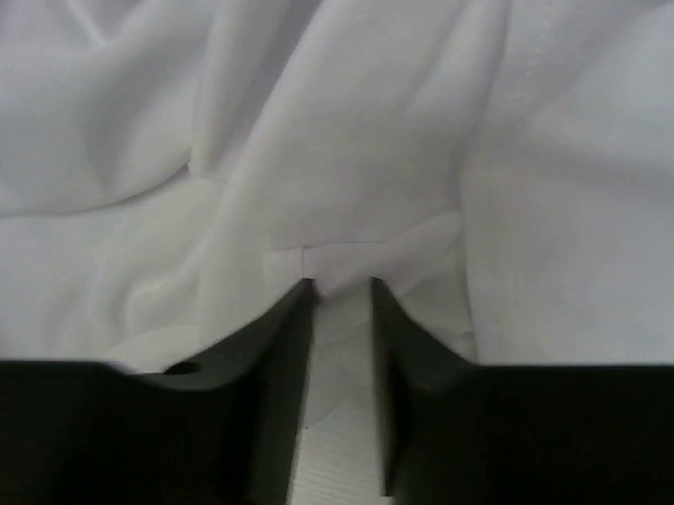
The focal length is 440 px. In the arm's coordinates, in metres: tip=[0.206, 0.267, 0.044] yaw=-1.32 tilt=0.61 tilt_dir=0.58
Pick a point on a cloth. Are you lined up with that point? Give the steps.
Cloth: pixel (486, 138)
Spot straight below the gripper: (350, 277)
Offset right in the image ≈ 0.044 m
Offset up in the image ≈ 0.050 m
Image right, in the arm's axes = (cos(yaw), sin(yaw)) = (cos(-1.32), sin(-1.32)) = (0.248, -0.969)
Image up, in the arm's axes = (-sin(yaw), cos(yaw)) = (0.969, 0.248)
Move = offset right × image right + offset up × image up = 0.044 × (0.248, -0.969) + 0.050 × (0.969, 0.248) = (0.059, -0.030) m
Goal = tip + move = (0.206, 0.267) + (0.059, -0.030) = (0.265, 0.237) m
Length of the move = √(0.059² + (-0.030)²) = 0.066 m
Lined up (within 0.02 m)? 0.066 ≥ 0.02, so no
